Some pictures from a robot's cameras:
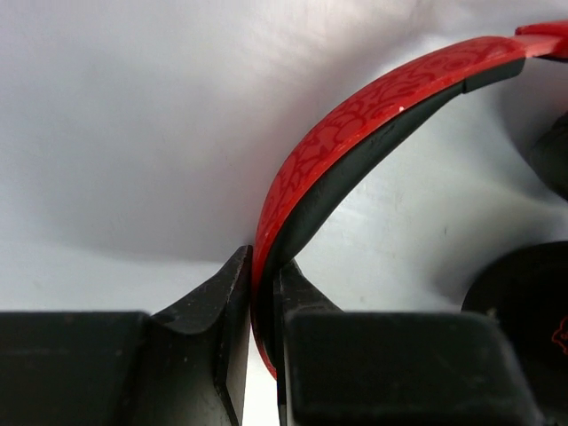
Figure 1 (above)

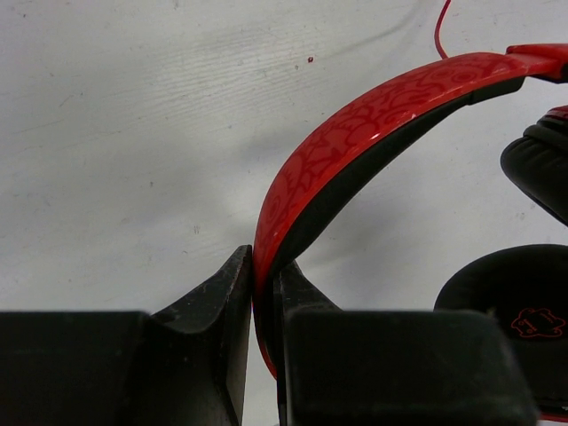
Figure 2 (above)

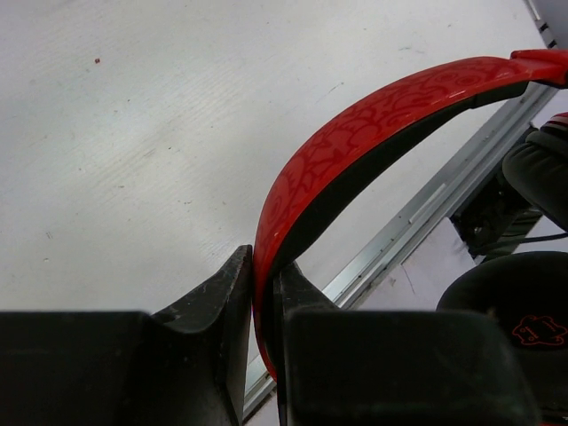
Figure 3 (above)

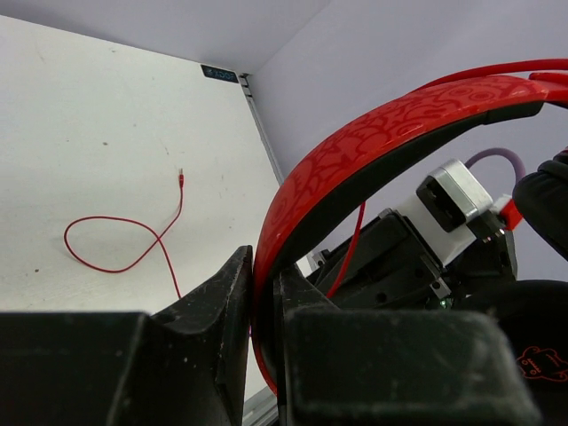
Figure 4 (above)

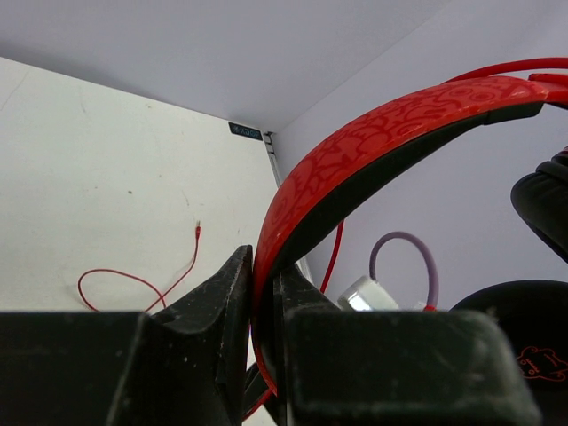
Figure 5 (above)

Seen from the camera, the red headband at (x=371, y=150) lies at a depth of 4in.
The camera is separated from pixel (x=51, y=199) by 20in.
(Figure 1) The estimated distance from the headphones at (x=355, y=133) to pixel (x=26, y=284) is 5in.
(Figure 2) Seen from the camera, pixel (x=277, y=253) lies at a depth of 4in.
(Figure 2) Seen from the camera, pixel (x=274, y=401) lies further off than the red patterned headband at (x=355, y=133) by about 9in.
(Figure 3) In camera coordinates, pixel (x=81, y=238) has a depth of 11in.
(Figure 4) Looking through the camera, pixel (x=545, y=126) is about 22in away.
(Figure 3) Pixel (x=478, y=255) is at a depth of 18in.
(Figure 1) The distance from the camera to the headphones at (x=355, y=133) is 4in.
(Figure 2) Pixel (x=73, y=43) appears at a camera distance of 8in.
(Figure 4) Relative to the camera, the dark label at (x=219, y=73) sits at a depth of 33in.
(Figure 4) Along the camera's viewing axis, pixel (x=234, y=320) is 3in out.
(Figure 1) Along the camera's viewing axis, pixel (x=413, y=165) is 6in out.
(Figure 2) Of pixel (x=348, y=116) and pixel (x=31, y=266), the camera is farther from pixel (x=31, y=266).
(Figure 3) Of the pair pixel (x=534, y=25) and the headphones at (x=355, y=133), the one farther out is pixel (x=534, y=25).
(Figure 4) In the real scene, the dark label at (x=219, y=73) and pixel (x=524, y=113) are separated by 33in, point to point.
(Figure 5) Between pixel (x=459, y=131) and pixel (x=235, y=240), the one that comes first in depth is pixel (x=459, y=131).
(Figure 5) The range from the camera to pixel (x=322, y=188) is 4in.
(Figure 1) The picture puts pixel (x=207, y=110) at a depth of 5in.
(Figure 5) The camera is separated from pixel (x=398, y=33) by 29in.
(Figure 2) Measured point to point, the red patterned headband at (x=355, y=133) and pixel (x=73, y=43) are 8in apart.
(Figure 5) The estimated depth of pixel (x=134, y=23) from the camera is 22in.
